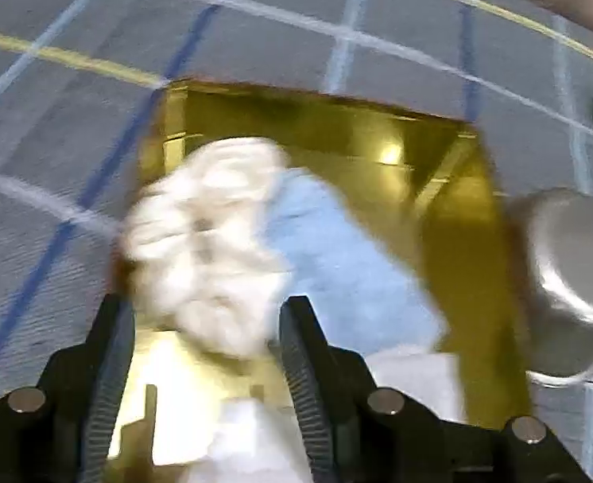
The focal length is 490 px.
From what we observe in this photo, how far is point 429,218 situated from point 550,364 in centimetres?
11.0

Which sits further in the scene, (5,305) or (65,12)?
(65,12)

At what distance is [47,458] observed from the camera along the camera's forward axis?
68 millimetres

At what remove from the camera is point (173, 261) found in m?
0.19

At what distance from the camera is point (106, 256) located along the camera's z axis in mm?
226

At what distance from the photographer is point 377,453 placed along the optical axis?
7.9 cm

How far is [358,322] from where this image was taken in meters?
0.20

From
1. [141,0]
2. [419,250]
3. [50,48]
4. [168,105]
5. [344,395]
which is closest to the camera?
[344,395]

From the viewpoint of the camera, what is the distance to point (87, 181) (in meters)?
0.24

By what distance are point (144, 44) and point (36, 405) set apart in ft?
0.96

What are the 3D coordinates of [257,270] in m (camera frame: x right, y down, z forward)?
(-0.015, 0.011, 0.189)

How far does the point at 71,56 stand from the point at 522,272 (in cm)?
31.0

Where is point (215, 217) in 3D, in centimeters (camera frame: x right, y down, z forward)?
(-3.2, -0.9, 19.2)

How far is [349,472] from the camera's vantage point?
75mm

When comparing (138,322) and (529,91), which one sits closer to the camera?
(138,322)

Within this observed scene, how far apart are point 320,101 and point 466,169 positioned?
90 mm

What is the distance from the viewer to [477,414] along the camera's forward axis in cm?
21.3

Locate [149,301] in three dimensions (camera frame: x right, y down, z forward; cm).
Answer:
(-6.0, 2.6, 19.5)

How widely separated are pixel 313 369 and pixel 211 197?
11.8 centimetres

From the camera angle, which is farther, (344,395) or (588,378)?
(588,378)

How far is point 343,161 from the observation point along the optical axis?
0.28 m

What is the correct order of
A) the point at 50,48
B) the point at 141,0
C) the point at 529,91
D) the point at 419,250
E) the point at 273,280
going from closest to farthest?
the point at 273,280 < the point at 419,250 < the point at 50,48 < the point at 141,0 < the point at 529,91

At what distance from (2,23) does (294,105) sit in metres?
0.24
